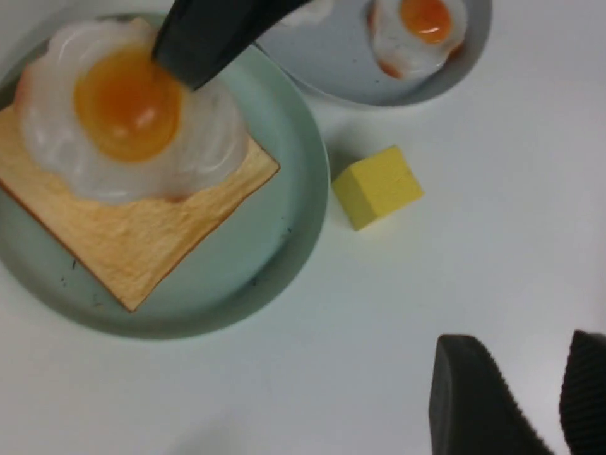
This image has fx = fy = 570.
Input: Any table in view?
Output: yes
